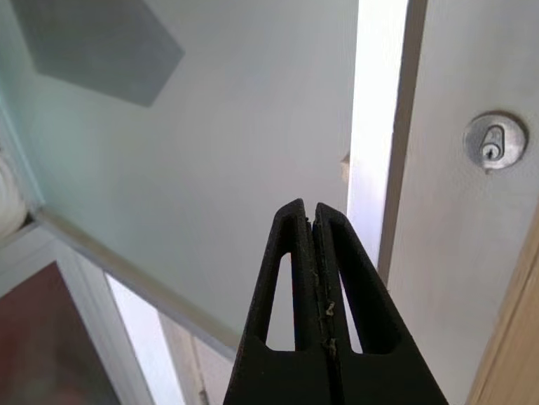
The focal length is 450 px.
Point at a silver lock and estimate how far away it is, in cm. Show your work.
Location: (495, 137)
Edge pixels: (487, 113), (503, 168)
Apparent size = sqrt((503 - 487)^2 + (168 - 113)^2) = 57 px
Real size: about 4.8 cm
Depth = focal length * real size / apparent size = 450 * 4.8 / 57 = 37.9 cm
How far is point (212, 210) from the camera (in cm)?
43.8
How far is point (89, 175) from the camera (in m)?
0.56
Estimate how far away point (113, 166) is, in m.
0.52
